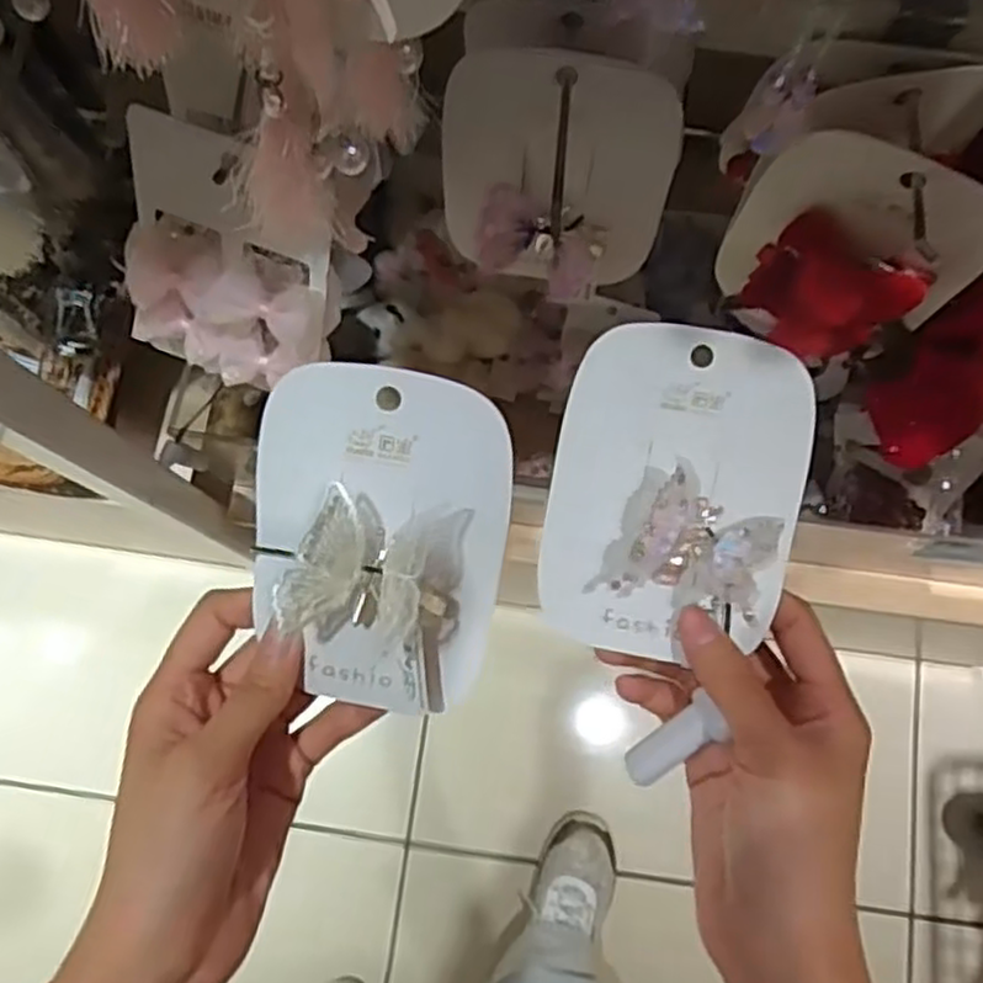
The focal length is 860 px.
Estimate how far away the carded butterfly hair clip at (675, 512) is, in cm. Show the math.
Opposite edges: (712, 329), (647, 659)
True span ≈ 11.5 cm
Apparent span = √((712 - 647)² + (659 - 329)²) = 336 px
Distance from the camera = focal length · true span / apparent span = 860 · 11.5 / 336 = 29.4 cm
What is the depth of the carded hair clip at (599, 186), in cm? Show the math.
Opposite edges: (441, 159), (679, 159)
True span ≈ 9.0 cm
Apparent span = 679 - 441 = 238 px
Distance from the camera = focal length · true span / apparent span = 860 · 9.0 / 238 = 32.5 cm
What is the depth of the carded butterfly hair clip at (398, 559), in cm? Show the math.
Opposite edges: (385, 367), (385, 711)
True span ≈ 11.0 cm
Apparent span = 711 - 367 = 344 px
Distance from the camera = focal length · true span / apparent span = 860 · 11.0 / 344 = 27.5 cm
